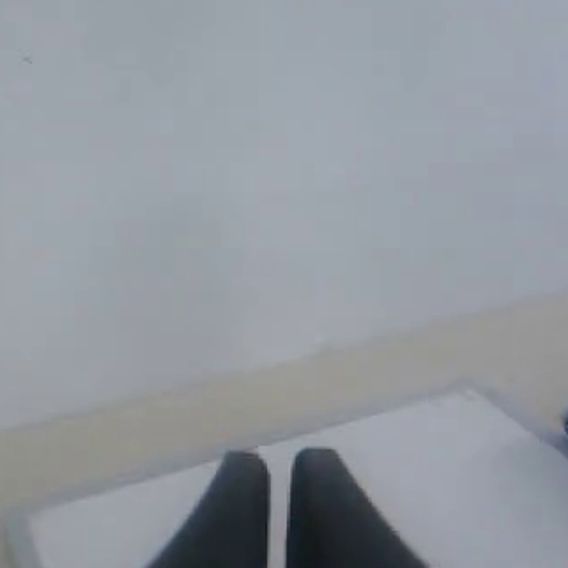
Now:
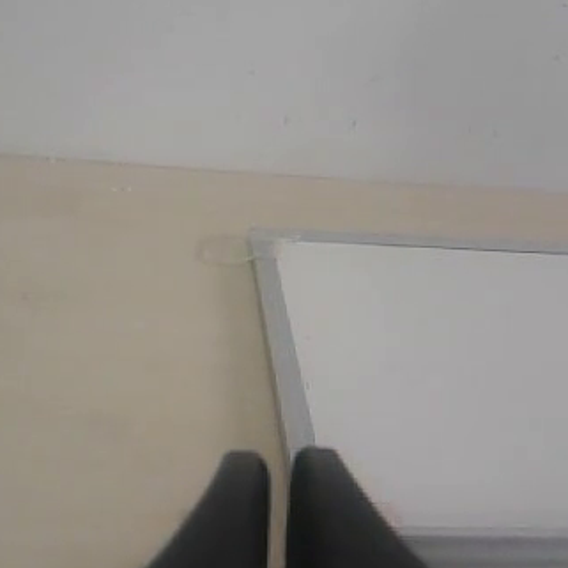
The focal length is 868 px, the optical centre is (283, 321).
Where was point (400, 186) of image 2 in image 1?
[139, 406]
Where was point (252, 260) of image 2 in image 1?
[8, 549]
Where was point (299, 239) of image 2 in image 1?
[51, 507]
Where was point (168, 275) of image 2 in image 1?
out of view
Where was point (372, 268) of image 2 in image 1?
[126, 516]
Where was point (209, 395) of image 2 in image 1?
out of view
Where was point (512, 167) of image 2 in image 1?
[233, 358]
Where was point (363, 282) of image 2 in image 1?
[120, 536]
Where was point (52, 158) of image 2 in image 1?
out of view
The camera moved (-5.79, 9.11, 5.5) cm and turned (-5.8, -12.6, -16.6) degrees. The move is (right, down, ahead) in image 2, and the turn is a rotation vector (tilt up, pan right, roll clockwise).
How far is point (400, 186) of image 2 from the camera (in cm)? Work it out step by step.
Match in image 1: (139, 406)
Lens distortion: small
Corrected for the turn = (139, 406) rotated by (5.8, 12.6, 16.6) degrees = (324, 302)
Parallax in y = 302 - 186 = 116 px
Pixels from centre = 302 - 321 = -19 px
Depth = (focal length * move down - pixels from centre * move ahead) / parallax = (868 * 9.11 - (-19) * 5.5) / 116 = (7907.48 - (-104.5)) / 116 = 8011.98 / 116 = 69.1 cm
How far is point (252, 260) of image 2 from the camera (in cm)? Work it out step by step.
Match in image 1: (8, 549)
Lens distortion: small
Corrected for the turn = (8, 549) rotated by (5.8, 12.6, 16.6) degrees = (171, 394)
Parallax in y = 394 - 260 = 134 px
Pixels from centre = 394 - 321 = 73 px
Depth = (focal length * move down - pixels from centre * move ahead) / parallax = (868 * 9.11 - 73 * 5.5) / 134 = (7907.48 - 401.5) / 134 = 7505.98 / 134 = 56.0 cm
